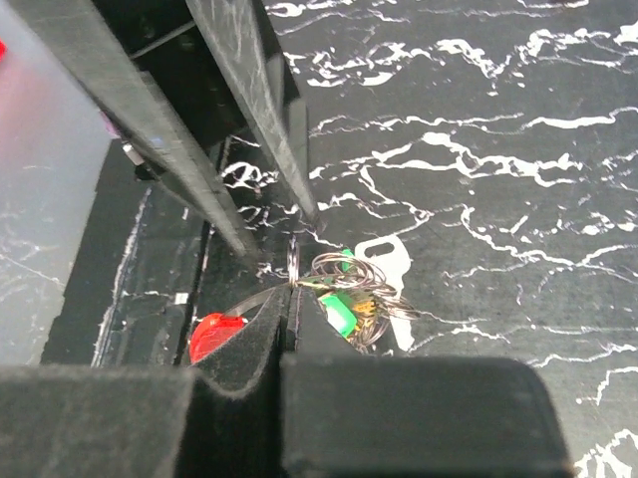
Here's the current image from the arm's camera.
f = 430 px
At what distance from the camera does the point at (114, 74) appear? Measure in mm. 133 mm
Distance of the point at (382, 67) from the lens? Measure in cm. 40.1 cm
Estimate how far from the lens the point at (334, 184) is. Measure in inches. 13.9 in
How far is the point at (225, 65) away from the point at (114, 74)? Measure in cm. 3.4 cm
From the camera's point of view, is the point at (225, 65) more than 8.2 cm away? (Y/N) Y
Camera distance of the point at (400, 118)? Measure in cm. 36.9 cm
